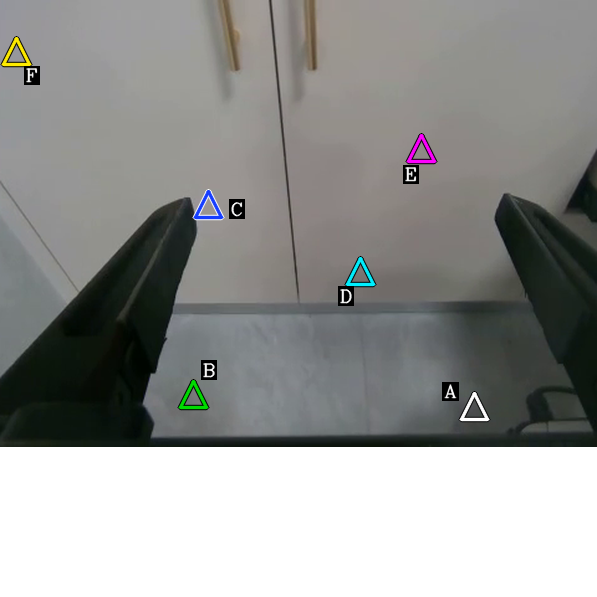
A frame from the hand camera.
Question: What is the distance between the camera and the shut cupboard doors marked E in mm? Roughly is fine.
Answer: Close to 468 millimetres.

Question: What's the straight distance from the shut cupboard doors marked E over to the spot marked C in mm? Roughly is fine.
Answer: ~278 millimetres

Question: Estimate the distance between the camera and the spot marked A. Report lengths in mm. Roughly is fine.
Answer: It's roughly 654 millimetres from the lens.

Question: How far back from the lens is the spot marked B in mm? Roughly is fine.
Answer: Maybe 701 millimetres.

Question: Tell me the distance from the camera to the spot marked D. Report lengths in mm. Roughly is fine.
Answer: I'd say 624 millimetres.

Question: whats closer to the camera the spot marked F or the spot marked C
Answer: The spot marked F, it seems.

